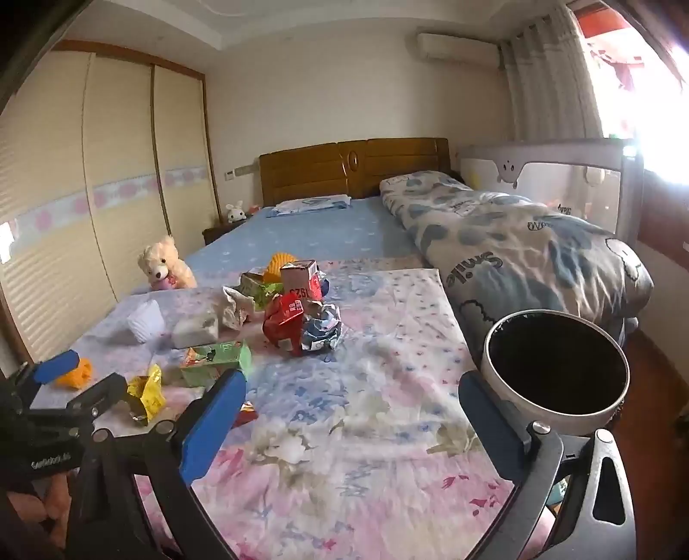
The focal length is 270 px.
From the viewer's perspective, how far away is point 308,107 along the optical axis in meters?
2.100

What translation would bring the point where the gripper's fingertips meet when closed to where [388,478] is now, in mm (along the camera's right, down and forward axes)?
(30, 110, 46)

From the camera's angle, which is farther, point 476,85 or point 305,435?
point 476,85

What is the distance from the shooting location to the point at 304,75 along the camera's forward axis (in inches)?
77.58

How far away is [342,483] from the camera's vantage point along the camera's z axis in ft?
0.580

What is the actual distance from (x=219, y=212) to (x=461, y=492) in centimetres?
297.0

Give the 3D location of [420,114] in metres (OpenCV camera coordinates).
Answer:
(0.669, -1.738, 2.041)

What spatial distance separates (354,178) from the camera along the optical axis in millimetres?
2300

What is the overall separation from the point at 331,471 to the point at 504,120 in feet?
10.049

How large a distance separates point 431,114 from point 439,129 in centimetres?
17.5

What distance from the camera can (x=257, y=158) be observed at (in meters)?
2.298

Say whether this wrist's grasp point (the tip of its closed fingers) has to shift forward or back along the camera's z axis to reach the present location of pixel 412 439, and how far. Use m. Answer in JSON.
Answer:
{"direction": "forward", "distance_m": 0.081}

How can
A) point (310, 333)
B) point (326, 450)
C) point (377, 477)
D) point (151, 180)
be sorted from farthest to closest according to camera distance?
1. point (151, 180)
2. point (310, 333)
3. point (326, 450)
4. point (377, 477)

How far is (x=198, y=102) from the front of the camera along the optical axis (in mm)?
1839

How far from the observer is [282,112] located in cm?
212.8

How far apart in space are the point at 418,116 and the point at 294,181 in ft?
4.485

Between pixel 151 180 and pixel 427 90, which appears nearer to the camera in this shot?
pixel 151 180

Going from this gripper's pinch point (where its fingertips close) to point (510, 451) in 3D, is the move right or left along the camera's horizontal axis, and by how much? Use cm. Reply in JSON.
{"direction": "right", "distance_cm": 4.9}

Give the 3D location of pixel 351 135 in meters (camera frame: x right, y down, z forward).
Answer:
(0.011, -1.520, 2.177)

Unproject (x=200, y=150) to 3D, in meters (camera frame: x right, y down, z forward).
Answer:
(-1.507, -1.470, 2.060)

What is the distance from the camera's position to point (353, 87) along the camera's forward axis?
2.000 m

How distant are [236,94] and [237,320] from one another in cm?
295.8

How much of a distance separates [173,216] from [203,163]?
2.538 feet

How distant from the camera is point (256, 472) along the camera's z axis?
7.36 inches

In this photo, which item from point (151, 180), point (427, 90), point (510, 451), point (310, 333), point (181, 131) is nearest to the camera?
point (510, 451)

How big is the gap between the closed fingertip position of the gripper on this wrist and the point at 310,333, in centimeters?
18.4
